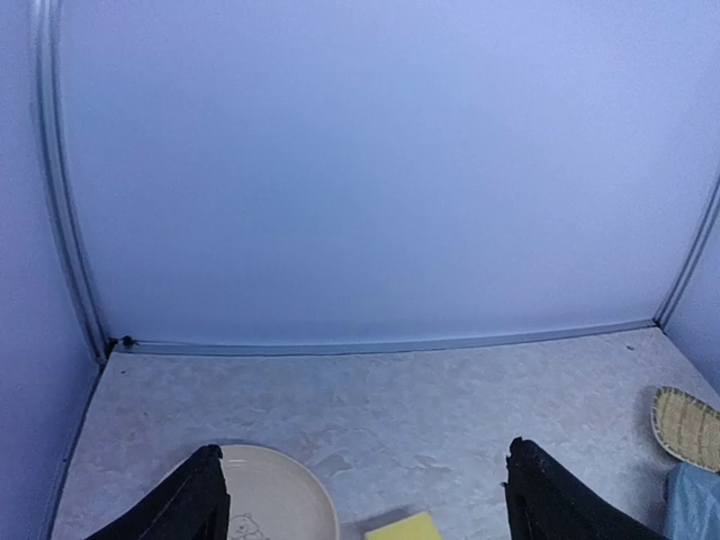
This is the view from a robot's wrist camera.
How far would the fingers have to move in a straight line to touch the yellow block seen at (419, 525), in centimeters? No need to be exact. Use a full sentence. The straight-line distance between the gripper tips and the yellow block seen at (419, 525) is 33 cm.
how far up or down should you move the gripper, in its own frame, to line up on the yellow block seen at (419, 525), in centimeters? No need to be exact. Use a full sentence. For the arm to point straight at the yellow block seen at (419, 525), its up/down shift in the tool frame is 30 cm down.
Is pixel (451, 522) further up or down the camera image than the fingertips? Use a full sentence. In the camera image, pixel (451, 522) appears further down.
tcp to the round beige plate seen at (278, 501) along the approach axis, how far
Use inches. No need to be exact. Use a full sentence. Along the gripper's pointing direction, the round beige plate seen at (278, 501) lies ahead of the fingertips by 6 in.
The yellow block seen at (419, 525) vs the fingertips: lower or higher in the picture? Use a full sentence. In the picture, the yellow block seen at (419, 525) appears lower than the fingertips.
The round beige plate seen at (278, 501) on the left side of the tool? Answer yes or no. yes
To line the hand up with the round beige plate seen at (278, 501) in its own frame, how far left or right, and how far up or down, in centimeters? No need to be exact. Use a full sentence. The in-plane displacement from the gripper axis to the round beige plate seen at (278, 501) amounts to 9 cm left and 30 cm down.
